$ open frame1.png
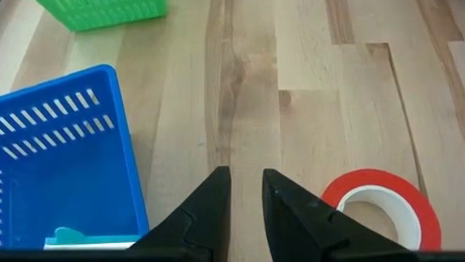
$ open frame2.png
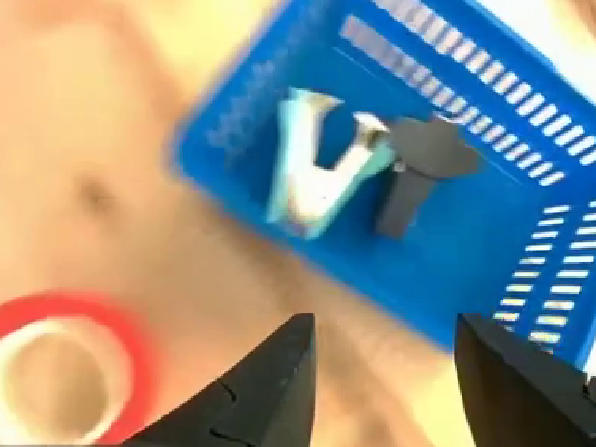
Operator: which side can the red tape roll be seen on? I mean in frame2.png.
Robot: Left
